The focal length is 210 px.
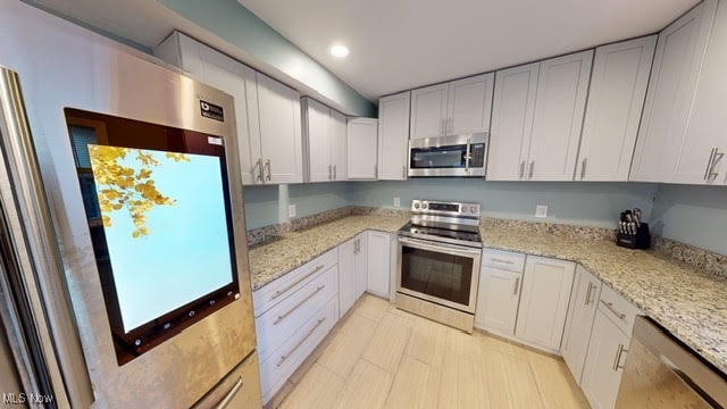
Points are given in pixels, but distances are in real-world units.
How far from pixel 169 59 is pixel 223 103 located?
67 cm

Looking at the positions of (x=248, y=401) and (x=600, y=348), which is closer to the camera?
(x=248, y=401)

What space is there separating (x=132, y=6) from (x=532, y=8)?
2.02m

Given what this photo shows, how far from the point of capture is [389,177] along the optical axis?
2.58 meters

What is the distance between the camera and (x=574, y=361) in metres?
1.51

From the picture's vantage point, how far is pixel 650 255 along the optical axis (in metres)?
1.55

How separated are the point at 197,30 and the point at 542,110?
2489mm

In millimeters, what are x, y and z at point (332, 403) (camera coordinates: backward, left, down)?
(-1412, 209, 1332)

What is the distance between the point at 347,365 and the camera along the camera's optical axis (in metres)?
1.68

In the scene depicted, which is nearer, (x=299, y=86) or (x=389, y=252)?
(x=299, y=86)

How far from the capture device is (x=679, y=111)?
125 centimetres

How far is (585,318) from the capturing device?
1.44 m

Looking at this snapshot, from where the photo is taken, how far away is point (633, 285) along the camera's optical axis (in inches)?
45.0

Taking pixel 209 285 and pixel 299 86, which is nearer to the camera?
pixel 209 285

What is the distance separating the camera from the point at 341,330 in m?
2.05

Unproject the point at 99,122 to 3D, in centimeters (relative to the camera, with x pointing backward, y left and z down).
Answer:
(-54, 67, -21)

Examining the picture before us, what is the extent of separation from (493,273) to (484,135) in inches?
50.0

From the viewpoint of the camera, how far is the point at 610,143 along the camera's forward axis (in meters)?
1.62

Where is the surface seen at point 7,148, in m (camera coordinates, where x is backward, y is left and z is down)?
(-0.41, 0.69, -0.11)

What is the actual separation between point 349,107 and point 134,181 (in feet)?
6.54

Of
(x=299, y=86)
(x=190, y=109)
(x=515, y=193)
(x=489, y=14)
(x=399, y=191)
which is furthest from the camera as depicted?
(x=399, y=191)

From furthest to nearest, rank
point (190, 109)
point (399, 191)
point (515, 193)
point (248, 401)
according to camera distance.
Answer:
point (399, 191) > point (515, 193) > point (248, 401) > point (190, 109)

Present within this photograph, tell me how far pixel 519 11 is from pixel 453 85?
33.9 inches
